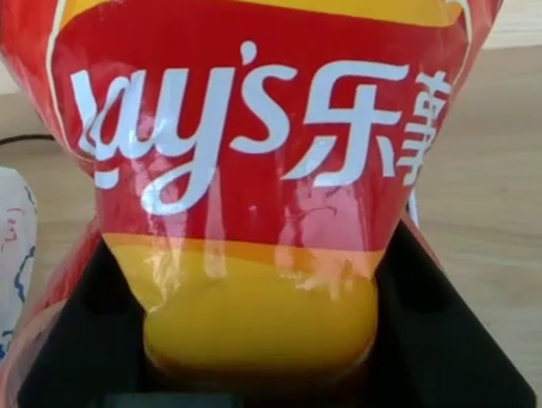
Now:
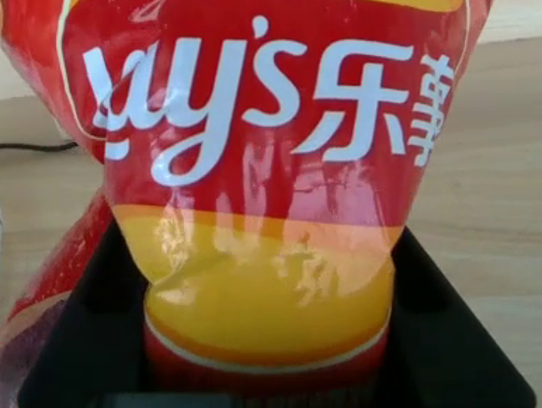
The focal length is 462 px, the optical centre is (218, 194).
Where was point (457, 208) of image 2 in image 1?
[504, 214]
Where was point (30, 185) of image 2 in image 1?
[62, 176]
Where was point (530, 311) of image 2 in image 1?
out of view
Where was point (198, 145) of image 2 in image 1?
moved
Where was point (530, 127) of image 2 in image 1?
out of view
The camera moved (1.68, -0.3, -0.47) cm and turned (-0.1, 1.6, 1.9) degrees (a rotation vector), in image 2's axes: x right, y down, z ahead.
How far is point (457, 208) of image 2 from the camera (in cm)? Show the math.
In image 1: (504, 214)
Lens distortion: small
With the camera's turn undone = (504, 214) rotated by (0.1, -1.6, -1.9) degrees = (487, 204)
Disparity in x = 487 - 457 = 30 px
Pixels from centre = 487 - 218 = 269 px
Depth = (focal length * move right - pixels from centre * move ahead) / disparity = (462 * 1.68 - 269 * (-0.47)) / 30 = (776.16 - (-126.43)) / 30 = 902.59 / 30 = 30.1 cm
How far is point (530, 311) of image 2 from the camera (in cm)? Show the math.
In image 1: out of view, so can't triangulate
Depth by eye ≈ 23.3 cm
